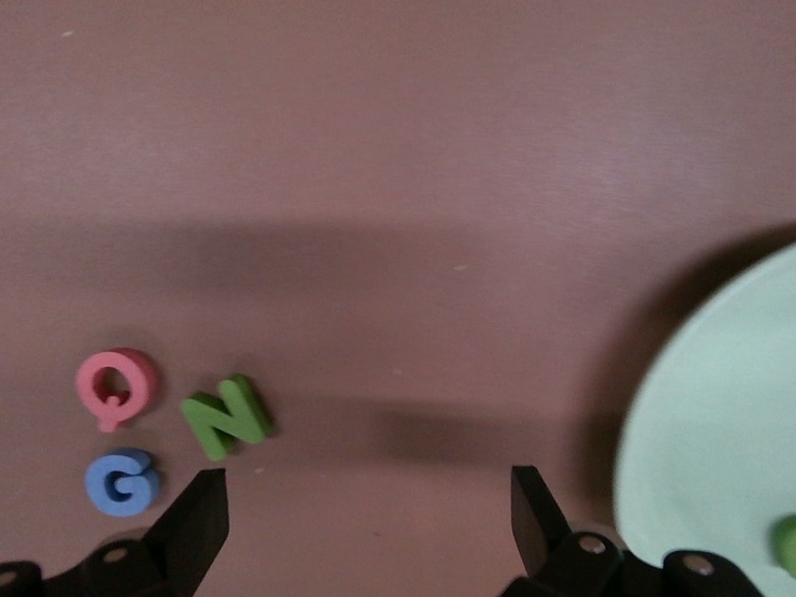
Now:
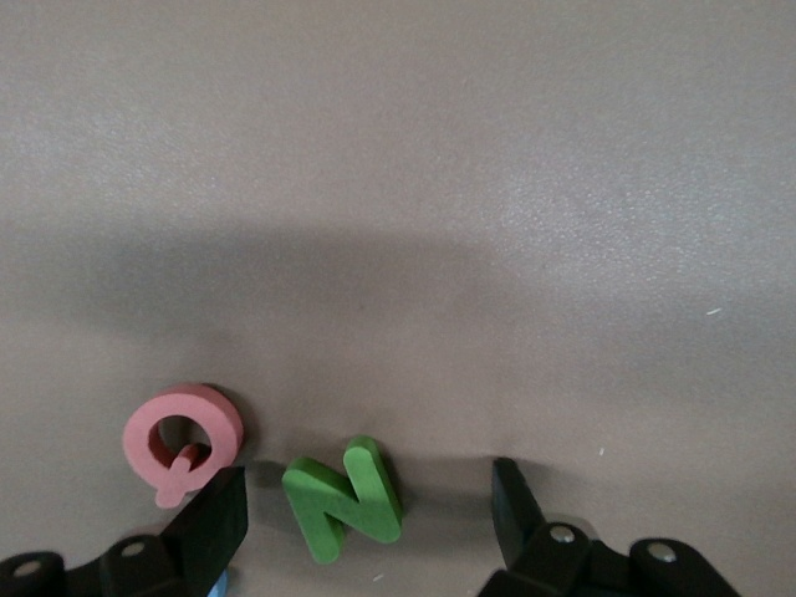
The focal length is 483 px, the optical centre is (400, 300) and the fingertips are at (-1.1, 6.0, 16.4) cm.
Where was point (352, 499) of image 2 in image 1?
[228, 415]
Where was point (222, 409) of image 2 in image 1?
[139, 365]
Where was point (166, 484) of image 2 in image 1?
[104, 415]
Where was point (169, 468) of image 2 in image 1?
[106, 403]
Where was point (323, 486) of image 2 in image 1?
[208, 408]
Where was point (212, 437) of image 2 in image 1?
[132, 382]
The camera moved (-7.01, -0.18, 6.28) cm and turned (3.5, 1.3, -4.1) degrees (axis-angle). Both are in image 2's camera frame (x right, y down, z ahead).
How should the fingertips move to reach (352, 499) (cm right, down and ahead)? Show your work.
Match in image 1: (228, 415)
Lens distortion: small
Without the rotation = (228, 415) rotated by (-3.5, -1.3, 4.1) degrees = (204, 434)
Parallax in x = 204 - 352 = -148 px
Pixels from centre = 204 - 400 = -196 px
Depth = (focal length · move right - pixels from centre · move ahead) / parallax = (483 · (-7.01) - (-196) · 6.28) / (-148) = (-3385.83 - (-1230.88)) / (-148) = -2154.95 / (-148) = 14.6 cm
Right of the camera = (x - centre x) · depth / focal length = (352 - 400) · 14.6 / 483 = -1.5 cm
Down from the camera = (y - centre y) · depth / focal length = (499 - 300) · 14.6 / 483 = 6.0 cm
Offset = (right, down, depth) - fingertips = (-1.5, 6.0, 14.6) - (-1.1, 6.0, 16.4) = (-0.4, 0.0, -1.8) cm
Is that point where the fingertips would close? yes
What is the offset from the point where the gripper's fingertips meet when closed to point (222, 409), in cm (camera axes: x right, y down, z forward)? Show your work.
Match in image 1: (139, 365)
Lens distortion: small
Without the rotation = (139, 365) rotated by (-3.5, -1.3, 4.1) degrees = (117, 377)
Parallax in x = 117 - 222 = -105 px
Pixels from centre = 117 - 400 = -283 px
Depth = (focal length · move right - pixels from centre · move ahead) / parallax = (483 · (-7.01) - (-283) · 6.28) / (-105) = (-3385.83 - (-1777.24)) / (-105) = -1608.59 / (-105) = 15.3 cm
Right of the camera = (x - centre x) · depth / focal length = (222 - 400) · 15.3 / 483 = -5.6 cm
Down from the camera = (y - centre y) · depth / focal length = (409 - 300) · 15.3 / 483 = 3.5 cm
Offset = (right, down, depth) - fingertips = (-5.6, 3.5, 15.3) - (-1.1, 6.0, 16.4) = (-4.5, -2.5, -1.1) cm
Is that point where the fingertips would close? no
